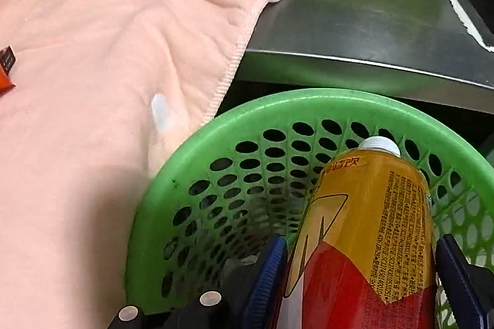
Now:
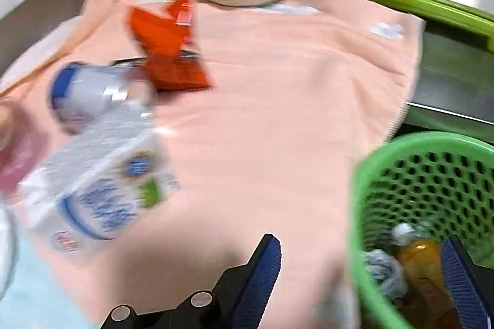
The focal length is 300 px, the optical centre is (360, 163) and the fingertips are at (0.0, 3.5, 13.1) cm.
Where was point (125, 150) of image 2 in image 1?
out of view
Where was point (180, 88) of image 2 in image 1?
out of view
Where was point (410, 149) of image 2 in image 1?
[258, 123]
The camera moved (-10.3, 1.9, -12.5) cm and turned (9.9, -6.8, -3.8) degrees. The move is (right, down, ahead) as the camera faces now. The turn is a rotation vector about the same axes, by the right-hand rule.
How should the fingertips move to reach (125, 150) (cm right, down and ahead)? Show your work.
In image 1: out of view, so can't triangulate
Depth by eye ≈ 13.1 cm
Right of the camera ≈ -13.3 cm
Down from the camera ≈ -0.7 cm
Offset = (right, down, depth) - fingertips = (-13.3, -0.7, 13.1) - (0.0, 3.5, 13.1) = (-13.3, -4.2, 0.0) cm
Between the fingers? no
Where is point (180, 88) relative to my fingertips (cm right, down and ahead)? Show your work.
In image 1: out of view, so can't triangulate
Depth by eye ≈ 24.3 cm
Right of the camera ≈ -17.3 cm
Down from the camera ≈ -7.2 cm
Offset = (right, down, depth) - fingertips = (-17.3, -7.2, 24.3) - (0.0, 3.5, 13.1) = (-17.3, -10.7, 11.2) cm
Between the fingers? no
